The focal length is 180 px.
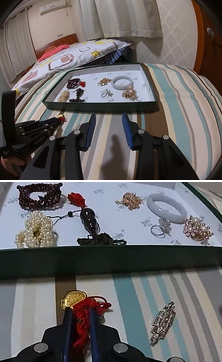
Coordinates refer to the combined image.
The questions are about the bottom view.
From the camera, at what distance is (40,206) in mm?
199

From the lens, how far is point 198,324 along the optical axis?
0.150 m

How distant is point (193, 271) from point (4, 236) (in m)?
0.209

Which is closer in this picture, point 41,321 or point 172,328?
point 41,321

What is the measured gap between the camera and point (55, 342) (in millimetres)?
82

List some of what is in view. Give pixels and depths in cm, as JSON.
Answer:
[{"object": "red-corded gold charm", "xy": [81, 307], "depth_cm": 12.6}]

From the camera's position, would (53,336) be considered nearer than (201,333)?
Yes

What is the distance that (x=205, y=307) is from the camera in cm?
16.5

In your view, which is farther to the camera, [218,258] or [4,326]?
[218,258]

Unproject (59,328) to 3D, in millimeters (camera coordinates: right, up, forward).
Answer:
(-28, -32, 93)

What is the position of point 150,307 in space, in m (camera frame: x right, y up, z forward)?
(0.034, -0.030, 0.150)

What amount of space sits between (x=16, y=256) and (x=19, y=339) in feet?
0.192

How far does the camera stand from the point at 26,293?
13.0 centimetres

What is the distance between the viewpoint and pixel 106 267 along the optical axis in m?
0.152

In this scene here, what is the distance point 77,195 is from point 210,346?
0.226m

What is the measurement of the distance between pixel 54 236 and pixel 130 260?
8.1cm

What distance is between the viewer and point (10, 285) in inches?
5.10

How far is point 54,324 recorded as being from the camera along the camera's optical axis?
12.1 cm
